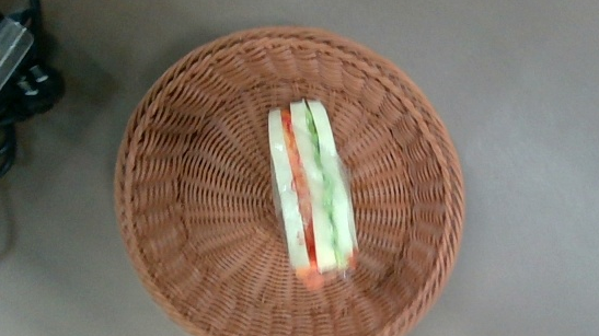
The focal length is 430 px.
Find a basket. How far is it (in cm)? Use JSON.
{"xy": [196, 206], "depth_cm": 39.4}
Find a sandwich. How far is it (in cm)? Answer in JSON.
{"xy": [312, 200], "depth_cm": 29.6}
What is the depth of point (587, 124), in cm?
37.6
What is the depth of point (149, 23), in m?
0.371
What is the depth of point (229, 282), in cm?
41.5
